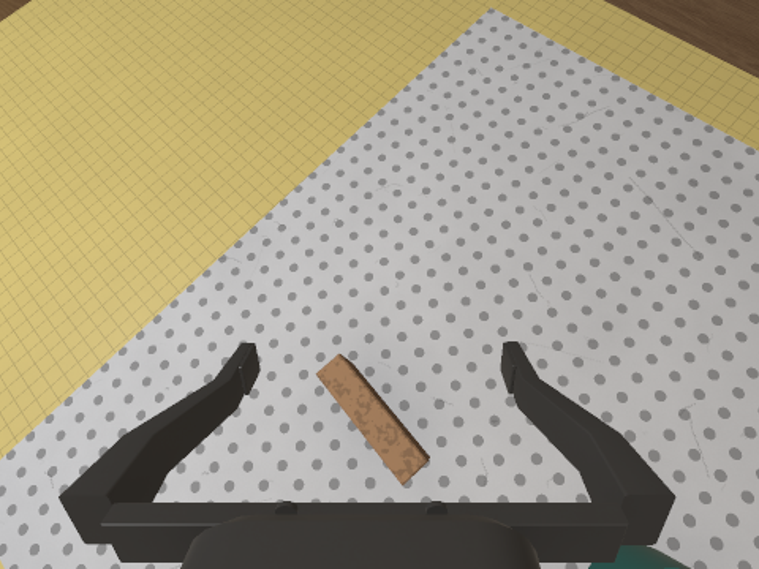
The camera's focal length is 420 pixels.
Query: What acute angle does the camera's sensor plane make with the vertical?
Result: about 69°
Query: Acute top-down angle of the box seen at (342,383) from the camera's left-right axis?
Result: about 50°
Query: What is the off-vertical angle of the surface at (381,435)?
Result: about 90°
